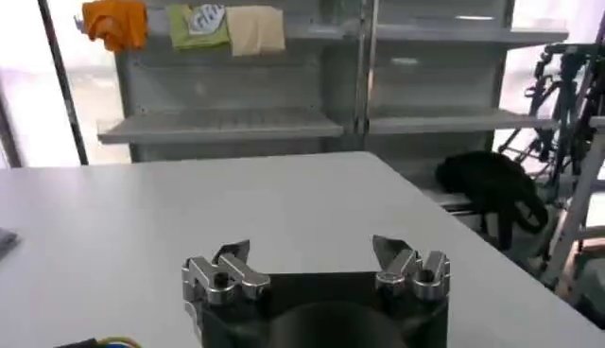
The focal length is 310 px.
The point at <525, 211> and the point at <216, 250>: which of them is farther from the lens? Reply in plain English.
The farther one is the point at <525, 211>.

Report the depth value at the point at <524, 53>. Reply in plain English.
About 1.71 meters.

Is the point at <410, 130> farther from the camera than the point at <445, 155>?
no

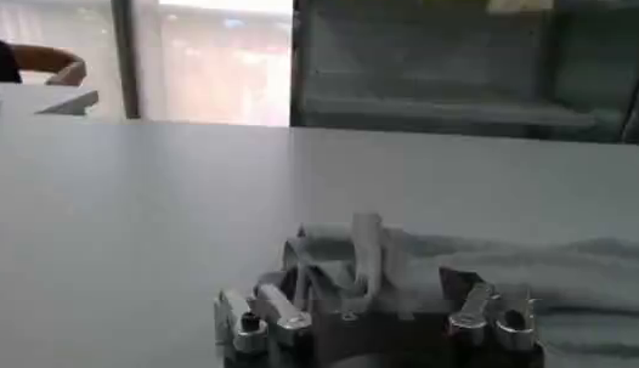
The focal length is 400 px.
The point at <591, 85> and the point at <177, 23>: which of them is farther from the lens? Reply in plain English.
The farther one is the point at <177, 23>.

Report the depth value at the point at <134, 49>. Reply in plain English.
About 1.68 meters.

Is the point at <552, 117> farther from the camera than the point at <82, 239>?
yes

